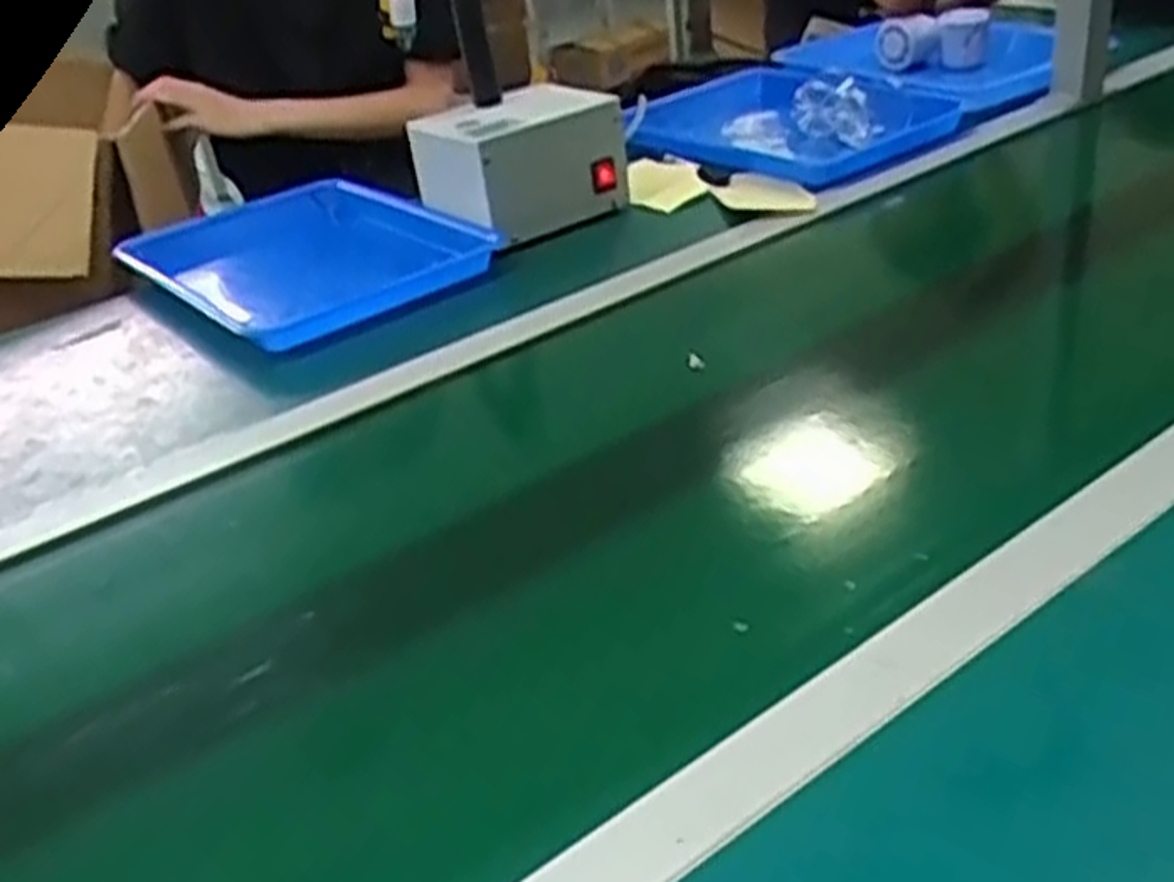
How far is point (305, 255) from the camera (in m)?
1.028
